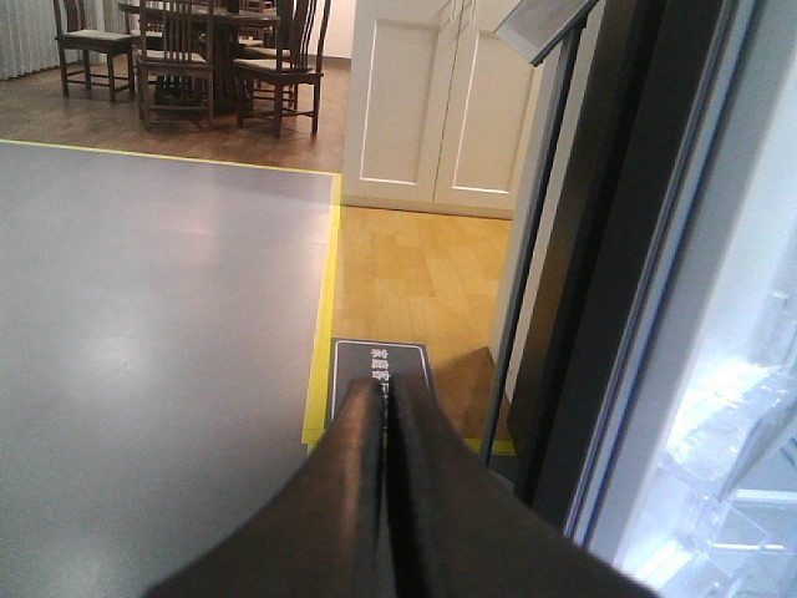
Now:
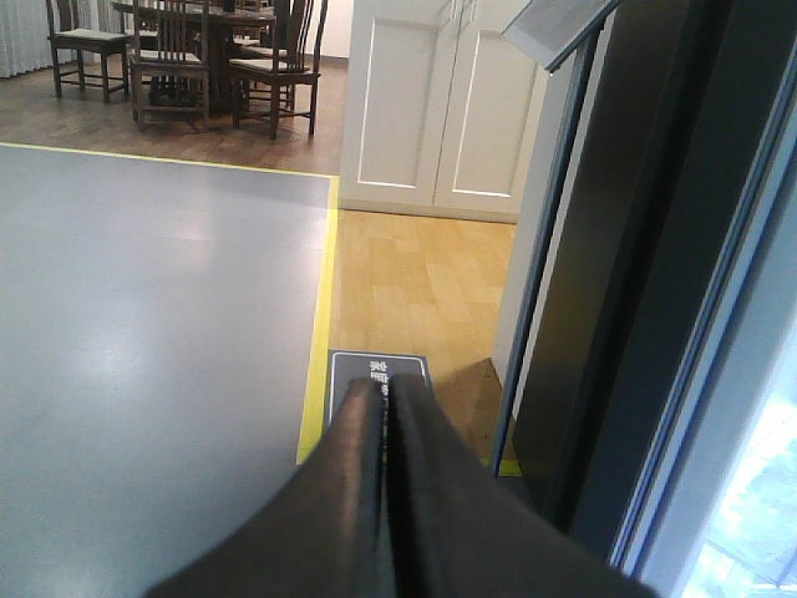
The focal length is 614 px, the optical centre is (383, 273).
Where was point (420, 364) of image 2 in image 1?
[419, 352]
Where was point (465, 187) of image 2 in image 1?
[464, 184]
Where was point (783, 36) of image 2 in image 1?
[710, 30]
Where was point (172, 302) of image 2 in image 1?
[180, 293]
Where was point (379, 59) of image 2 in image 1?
[380, 58]
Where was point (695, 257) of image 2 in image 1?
[643, 218]
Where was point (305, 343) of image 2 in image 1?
[309, 332]
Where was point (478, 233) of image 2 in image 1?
[478, 229]
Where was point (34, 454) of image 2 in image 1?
[50, 433]
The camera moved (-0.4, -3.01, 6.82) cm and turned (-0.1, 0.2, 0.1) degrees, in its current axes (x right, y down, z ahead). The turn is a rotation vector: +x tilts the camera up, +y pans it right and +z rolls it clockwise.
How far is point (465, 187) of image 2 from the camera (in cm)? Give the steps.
Match in image 1: (464, 184)
Lens distortion: small
With the camera's turn undone = (464, 184) rotated by (0.1, -0.2, -0.1) degrees = (462, 183)
Shift in y = 183 - 187 = -4 px, too small to triangulate
Depth ≈ 323.1 cm
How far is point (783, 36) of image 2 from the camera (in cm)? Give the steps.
Match in image 1: (710, 30)
Lens distortion: small
With the camera's turn undone = (710, 30) rotated by (0.1, -0.2, -0.1) degrees = (707, 29)
Shift in x = 707 - 783 = -76 px
Pixels from centre = 707 - 383 = 324 px
Depth = (focal length × move right - pixels from centre × move ahead) / shift = (614 × (-0.4) - 324 × 6.82) / (-76) = (-245.6 - 2209.68) / (-76) = -2455.28 / (-76) = 32.3 cm
